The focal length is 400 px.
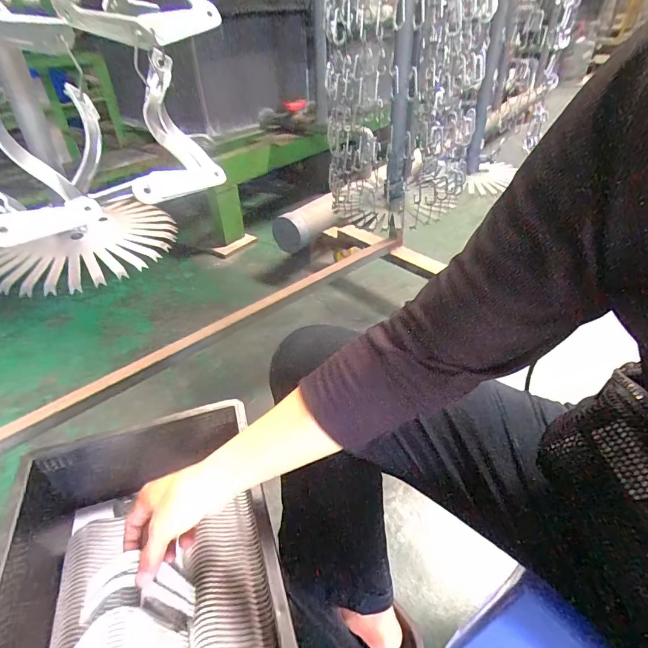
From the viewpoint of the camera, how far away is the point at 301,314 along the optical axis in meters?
1.178

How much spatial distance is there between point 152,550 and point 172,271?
1.100 m

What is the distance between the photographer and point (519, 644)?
0.429 metres

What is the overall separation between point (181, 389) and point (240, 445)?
0.621 meters

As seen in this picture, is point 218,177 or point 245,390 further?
point 245,390

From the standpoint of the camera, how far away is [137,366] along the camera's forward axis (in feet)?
2.495

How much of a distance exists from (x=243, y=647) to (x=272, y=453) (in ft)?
0.595

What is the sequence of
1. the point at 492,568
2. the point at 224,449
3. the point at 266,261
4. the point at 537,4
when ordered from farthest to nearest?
the point at 266,261 > the point at 492,568 > the point at 537,4 > the point at 224,449

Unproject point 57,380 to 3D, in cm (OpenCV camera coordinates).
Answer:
(-62.7, 13.2, 94.4)

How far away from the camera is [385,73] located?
2.215 feet

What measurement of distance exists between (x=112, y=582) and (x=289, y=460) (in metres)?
0.192

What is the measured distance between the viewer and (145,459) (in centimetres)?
50.0

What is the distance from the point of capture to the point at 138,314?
1.145 meters

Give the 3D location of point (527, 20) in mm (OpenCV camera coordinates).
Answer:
(291, -435, 574)

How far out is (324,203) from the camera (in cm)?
136.2

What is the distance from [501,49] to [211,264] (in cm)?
105.9

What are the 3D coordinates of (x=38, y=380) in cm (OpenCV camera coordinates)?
(-69.9, 13.7, 98.1)

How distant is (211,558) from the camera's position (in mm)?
408

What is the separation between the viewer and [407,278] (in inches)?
52.42

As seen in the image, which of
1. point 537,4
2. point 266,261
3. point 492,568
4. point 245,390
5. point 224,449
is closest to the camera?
point 224,449

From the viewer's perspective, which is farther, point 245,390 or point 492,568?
point 245,390

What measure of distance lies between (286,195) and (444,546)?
173.6cm
